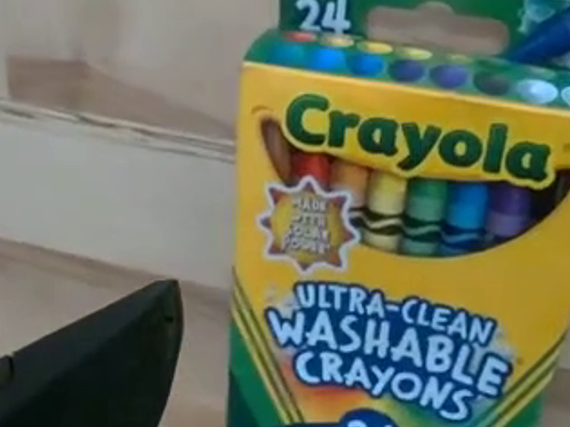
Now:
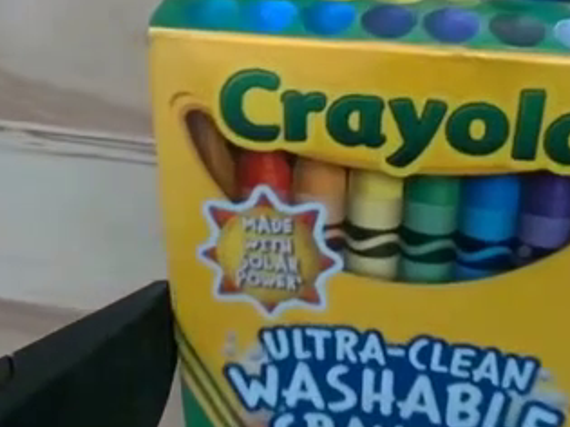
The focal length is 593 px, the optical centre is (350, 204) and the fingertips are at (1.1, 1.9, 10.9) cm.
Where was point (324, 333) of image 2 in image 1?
[342, 289]
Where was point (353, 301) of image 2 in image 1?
[365, 266]
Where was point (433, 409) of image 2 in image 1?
[417, 355]
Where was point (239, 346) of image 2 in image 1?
[278, 295]
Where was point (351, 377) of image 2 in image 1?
[359, 325]
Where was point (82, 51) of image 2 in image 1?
[187, 73]
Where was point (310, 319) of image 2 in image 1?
[332, 277]
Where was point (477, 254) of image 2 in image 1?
[456, 237]
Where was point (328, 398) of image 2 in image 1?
[340, 341]
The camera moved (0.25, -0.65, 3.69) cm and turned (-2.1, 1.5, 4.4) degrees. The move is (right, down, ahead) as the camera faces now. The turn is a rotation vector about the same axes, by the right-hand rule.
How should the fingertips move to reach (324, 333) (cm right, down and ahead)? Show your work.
In image 1: (342, 289)
Lens distortion: small
Without the rotation = (342, 289) rotated by (2.1, -1.5, -4.4) degrees = (332, 268)
Parallax in y = 268 - 333 = -65 px
Pixels from centre = 268 - 204 = 64 px
Depth = (focal length × move down - pixels from centre × move ahead) / parallax = (593 × (-0.65) - 64 × 3.69) / (-65) = (-385.45 - 236.16) / (-65) = -621.61 / (-65) = 9.6 cm
Right of the camera = (x - centre x) × depth / focal length = (324 - 350) × 9.6 / 593 = -0.4 cm
Down from the camera = (y - centre y) × depth / focal length = (333 - 204) × 9.6 / 593 = 2.1 cm
From the fingertips = (right, down, depth) - fingertips = (-0.4, 2.1, 9.6) - (1.1, 1.9, 10.9) = (-1.5, 0.2, -1.3) cm
Between the fingers? yes
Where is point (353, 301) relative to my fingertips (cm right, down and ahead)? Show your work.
In image 1: (365, 266)
Lens distortion: small
Without the rotation = (365, 266) rotated by (2.1, -1.5, -4.4) degrees = (353, 243)
Parallax in y = 243 - 301 = -58 px
Pixels from centre = 243 - 204 = 39 px
Depth = (focal length × move down - pixels from centre × move ahead) / parallax = (593 × (-0.65) - 39 × 3.69) / (-58) = (-385.45 - 143.91) / (-58) = -529.36 / (-58) = 9.1 cm
Right of the camera = (x - centre x) × depth / focal length = (353 - 350) × 9.1 / 593 = 0.0 cm
Down from the camera = (y - centre y) × depth / focal length = (301 - 204) × 9.1 / 593 = 1.5 cm
From the fingertips = (right, down, depth) - fingertips = (0.0, 1.5, 9.1) - (1.1, 1.9, 10.9) = (-1.1, -0.4, -1.8) cm
Between the fingers? yes
